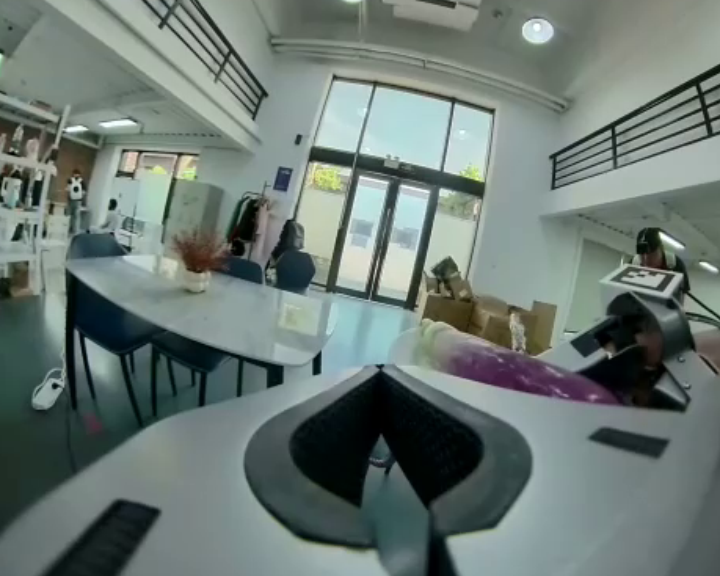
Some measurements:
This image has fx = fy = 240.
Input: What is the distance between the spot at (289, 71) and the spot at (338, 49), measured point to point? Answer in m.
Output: 0.947
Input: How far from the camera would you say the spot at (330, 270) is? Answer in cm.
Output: 373.4
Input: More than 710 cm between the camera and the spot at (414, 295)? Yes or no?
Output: No.
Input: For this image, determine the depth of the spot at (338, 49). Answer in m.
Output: 2.540
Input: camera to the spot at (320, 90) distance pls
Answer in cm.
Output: 302.1
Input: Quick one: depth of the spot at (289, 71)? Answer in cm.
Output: 292.8
